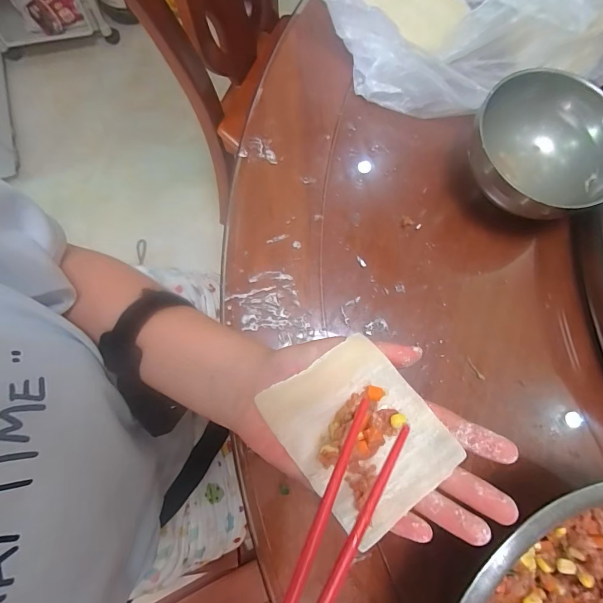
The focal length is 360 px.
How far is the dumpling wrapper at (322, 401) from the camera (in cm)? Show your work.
Edges: (309, 365), (416, 505)
Actual span ≈ 9.7 cm
Span in pixels = √((416 − 309)² + (505 − 365)²) = 176 px
Depth = focal length × actual span ÷ span in pixels = 360 × 9.7 ÷ 176 = 19.8 cm
